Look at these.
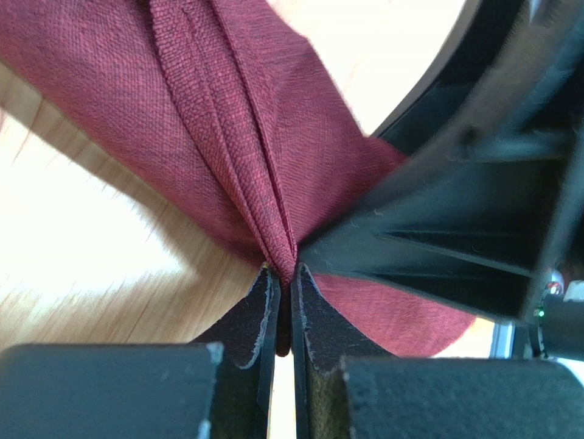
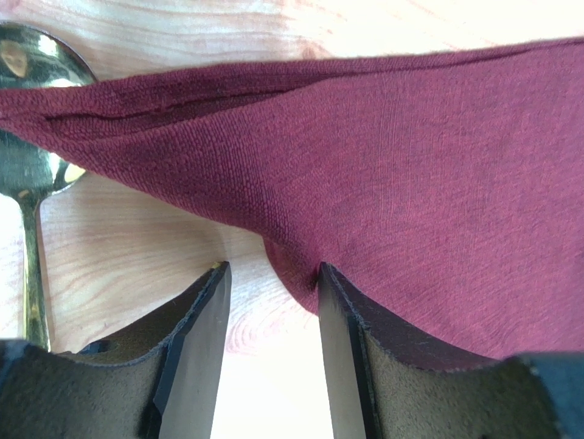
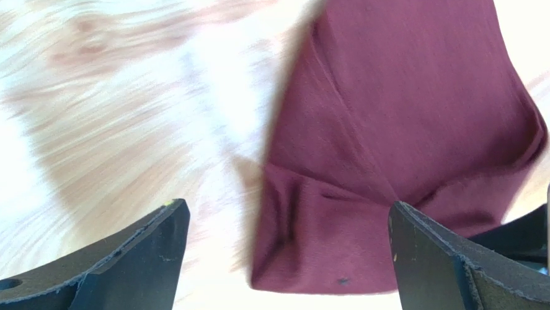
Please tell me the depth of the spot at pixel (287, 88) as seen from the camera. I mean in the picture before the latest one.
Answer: 13.7 cm
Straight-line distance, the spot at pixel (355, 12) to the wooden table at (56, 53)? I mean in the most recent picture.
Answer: 17.3 cm
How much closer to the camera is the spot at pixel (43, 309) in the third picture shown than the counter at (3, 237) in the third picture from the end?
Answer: 3.6 cm
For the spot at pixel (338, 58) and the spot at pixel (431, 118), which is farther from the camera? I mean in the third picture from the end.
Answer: The spot at pixel (338, 58)
